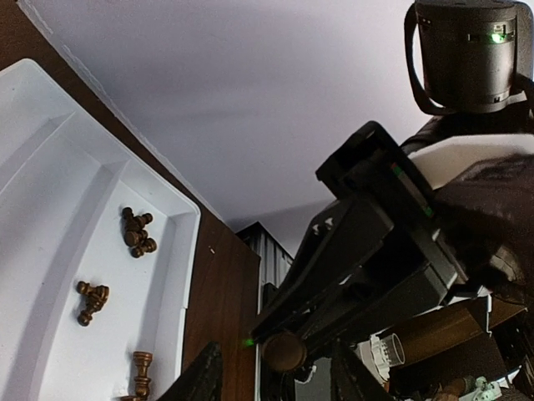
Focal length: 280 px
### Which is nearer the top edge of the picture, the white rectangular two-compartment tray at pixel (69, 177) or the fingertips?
the white rectangular two-compartment tray at pixel (69, 177)

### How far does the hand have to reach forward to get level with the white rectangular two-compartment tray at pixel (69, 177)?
150 mm

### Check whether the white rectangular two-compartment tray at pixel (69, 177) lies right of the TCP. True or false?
false

